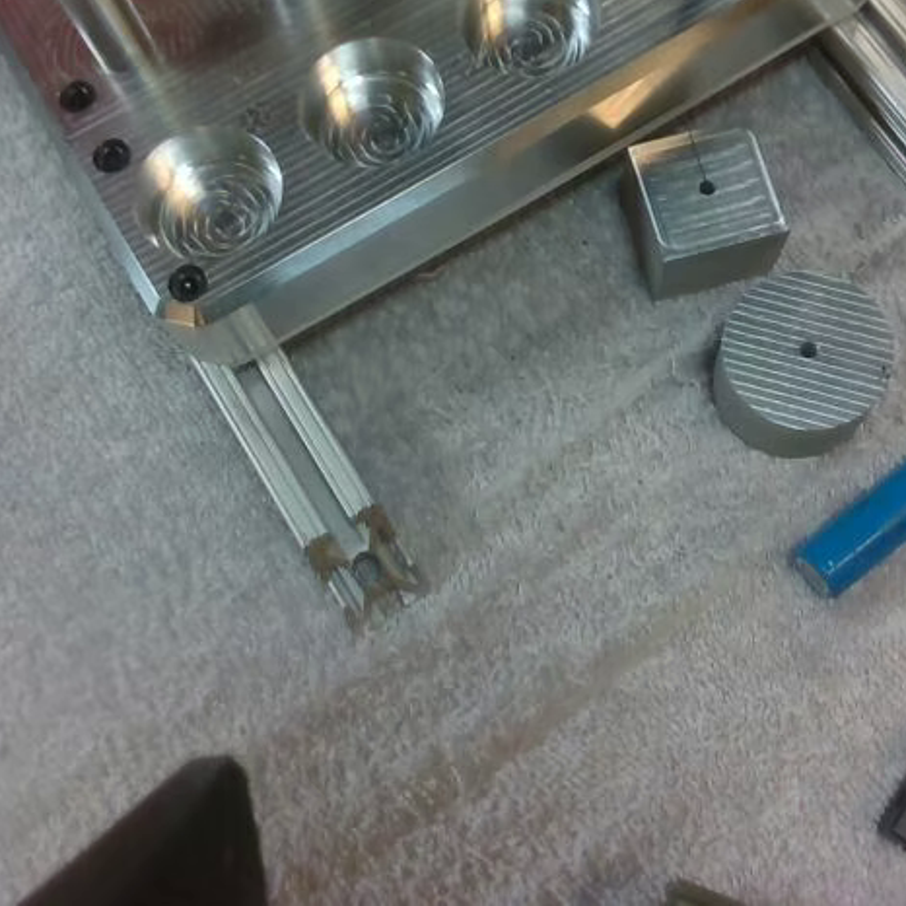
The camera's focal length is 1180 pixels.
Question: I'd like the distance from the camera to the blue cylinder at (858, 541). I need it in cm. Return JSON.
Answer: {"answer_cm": 34.0}

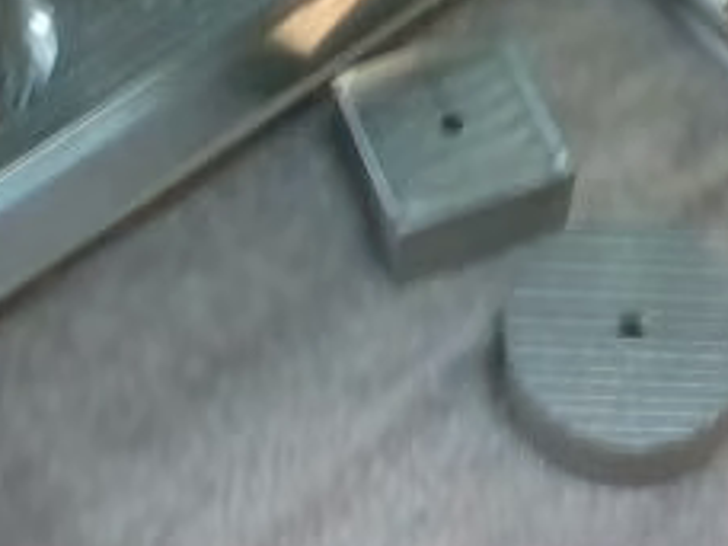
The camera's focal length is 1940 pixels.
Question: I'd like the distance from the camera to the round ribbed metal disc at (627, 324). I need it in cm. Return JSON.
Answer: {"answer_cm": 38.3}

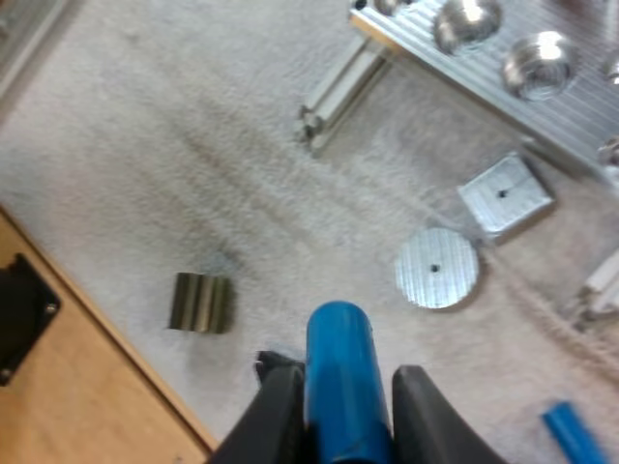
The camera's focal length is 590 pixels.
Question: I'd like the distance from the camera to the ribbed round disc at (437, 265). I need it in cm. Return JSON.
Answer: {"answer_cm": 35.6}

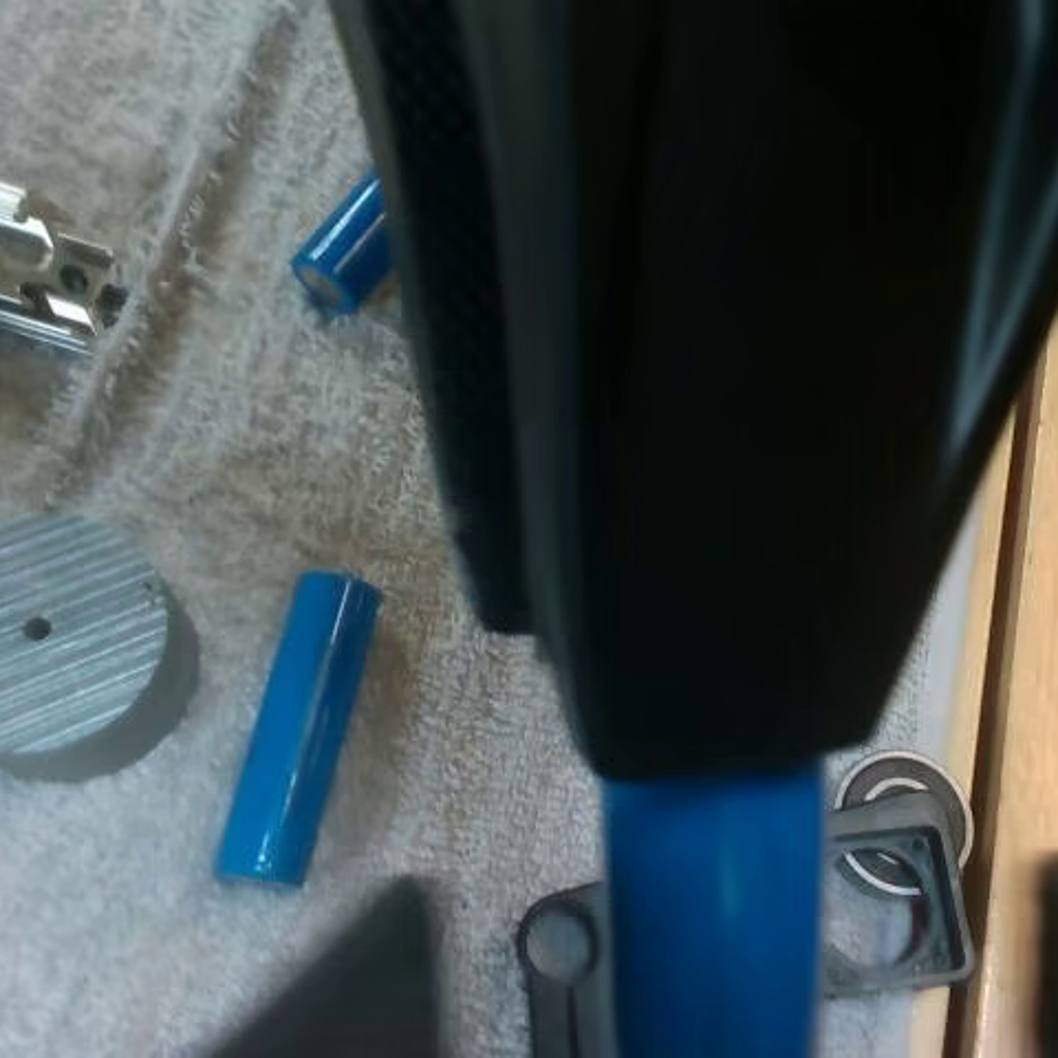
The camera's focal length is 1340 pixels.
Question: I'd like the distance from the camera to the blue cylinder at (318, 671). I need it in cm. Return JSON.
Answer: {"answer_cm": 28.1}

